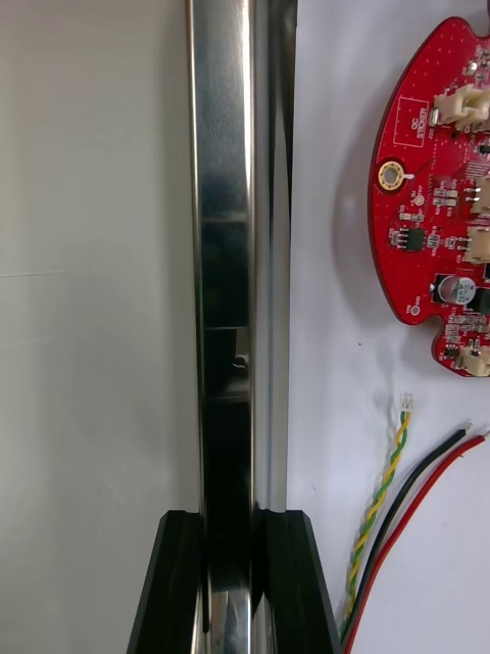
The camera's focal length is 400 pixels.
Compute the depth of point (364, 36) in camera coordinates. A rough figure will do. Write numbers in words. ninety-seven millimetres
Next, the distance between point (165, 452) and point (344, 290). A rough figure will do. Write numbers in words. sixty-eight millimetres
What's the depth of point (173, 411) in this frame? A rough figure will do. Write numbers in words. one hundred fifteen millimetres
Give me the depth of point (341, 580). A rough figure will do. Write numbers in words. one hundred twenty-seven millimetres
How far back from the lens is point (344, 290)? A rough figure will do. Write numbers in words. one hundred ten millimetres
